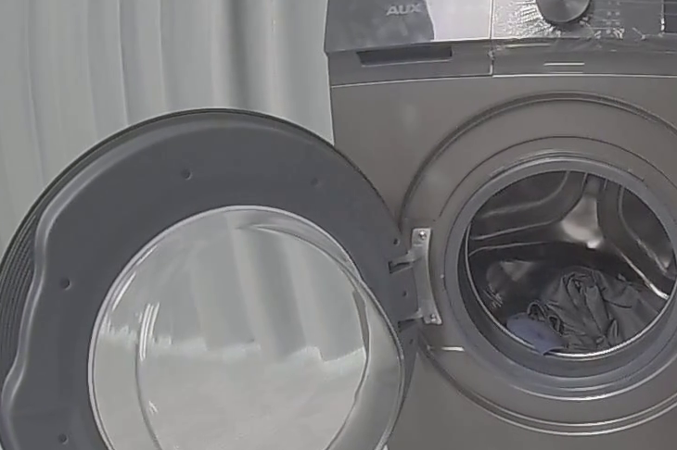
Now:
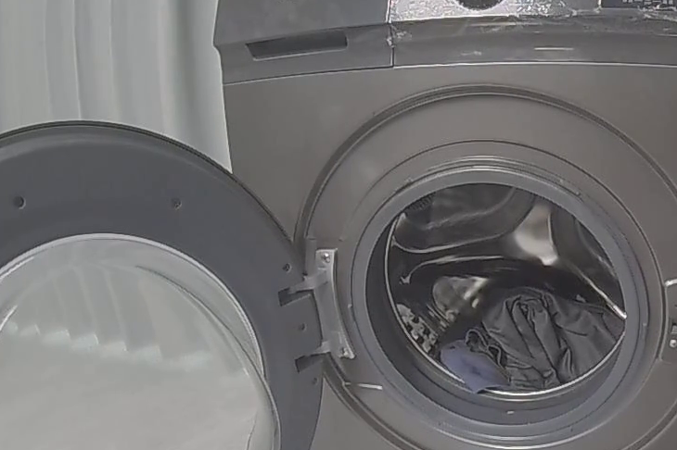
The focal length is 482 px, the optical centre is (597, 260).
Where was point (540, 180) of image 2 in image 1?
[610, 167]
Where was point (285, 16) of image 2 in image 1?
[395, 30]
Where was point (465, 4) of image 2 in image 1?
[555, 27]
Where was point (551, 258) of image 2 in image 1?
[596, 242]
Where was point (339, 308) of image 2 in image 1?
[431, 280]
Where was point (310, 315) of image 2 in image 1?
[409, 284]
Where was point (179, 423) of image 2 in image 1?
[303, 375]
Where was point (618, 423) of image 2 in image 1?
[669, 372]
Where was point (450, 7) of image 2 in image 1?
[543, 29]
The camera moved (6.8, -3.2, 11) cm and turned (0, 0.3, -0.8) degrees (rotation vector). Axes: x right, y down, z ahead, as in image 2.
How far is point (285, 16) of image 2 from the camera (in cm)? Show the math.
Match in image 1: (395, 30)
Lens distortion: too large to triangulate
Depth by eye ≈ 38.3 cm
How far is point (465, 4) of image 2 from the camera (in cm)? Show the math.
Match in image 1: (555, 27)
Lens distortion: too large to triangulate
Depth by eye ≈ 37.7 cm
